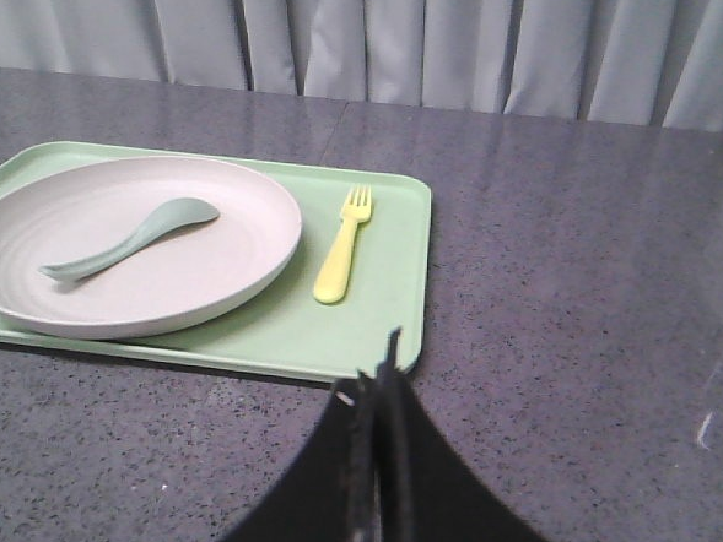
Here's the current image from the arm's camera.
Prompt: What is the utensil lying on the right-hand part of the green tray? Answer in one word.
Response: Fork

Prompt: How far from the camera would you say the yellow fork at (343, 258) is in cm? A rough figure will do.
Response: Roughly 44 centimeters

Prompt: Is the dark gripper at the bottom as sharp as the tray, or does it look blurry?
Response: It looks blurrier than the tray.

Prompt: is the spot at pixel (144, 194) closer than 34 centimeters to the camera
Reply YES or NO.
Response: NO

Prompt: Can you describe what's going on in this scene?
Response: A pale green tray sits on a dark speckled surface, holding a pale pink round plate with a grey-green utensil on it and a yellow fork beside it. A light-coloured panelled surface runs along the back, and a dark gripper reaches in from the bottom of the view.

